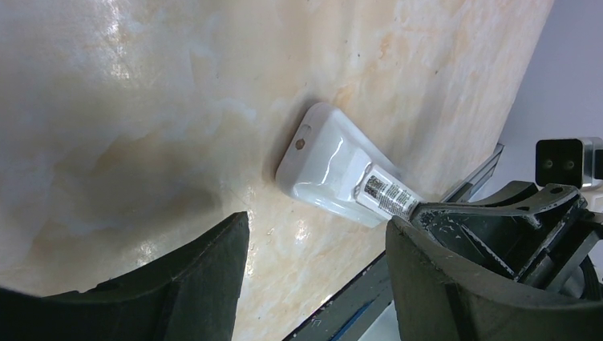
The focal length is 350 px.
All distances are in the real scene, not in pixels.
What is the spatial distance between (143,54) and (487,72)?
0.408m

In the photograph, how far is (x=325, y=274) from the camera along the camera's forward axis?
0.884ft

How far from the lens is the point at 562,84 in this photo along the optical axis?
0.603 meters

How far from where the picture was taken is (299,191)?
164 mm

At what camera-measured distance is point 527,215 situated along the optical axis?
0.734 feet

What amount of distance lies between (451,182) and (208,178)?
16.34 inches

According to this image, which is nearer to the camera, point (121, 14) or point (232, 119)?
point (121, 14)

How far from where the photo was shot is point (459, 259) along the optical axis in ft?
0.304

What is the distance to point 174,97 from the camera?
0.116 meters

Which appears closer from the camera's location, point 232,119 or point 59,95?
point 59,95

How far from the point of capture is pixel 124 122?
10.7cm

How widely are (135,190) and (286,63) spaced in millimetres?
78

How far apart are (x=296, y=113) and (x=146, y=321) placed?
11.9 cm

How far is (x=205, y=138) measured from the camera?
0.132 m

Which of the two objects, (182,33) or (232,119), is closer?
(182,33)

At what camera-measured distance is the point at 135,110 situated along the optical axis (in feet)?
0.353

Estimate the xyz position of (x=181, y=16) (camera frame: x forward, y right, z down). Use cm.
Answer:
(10.7, -3.6, -4.7)

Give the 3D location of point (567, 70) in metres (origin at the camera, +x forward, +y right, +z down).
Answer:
(0.593, 0.470, -0.178)

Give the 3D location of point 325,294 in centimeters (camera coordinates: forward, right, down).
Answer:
(28.6, 2.1, 10.3)

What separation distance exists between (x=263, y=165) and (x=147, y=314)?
104 mm

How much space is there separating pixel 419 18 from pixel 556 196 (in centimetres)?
15.3

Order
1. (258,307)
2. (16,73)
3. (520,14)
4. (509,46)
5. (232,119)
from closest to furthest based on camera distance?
(16,73) → (232,119) → (258,307) → (520,14) → (509,46)

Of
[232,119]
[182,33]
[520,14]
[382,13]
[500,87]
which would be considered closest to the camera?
[182,33]
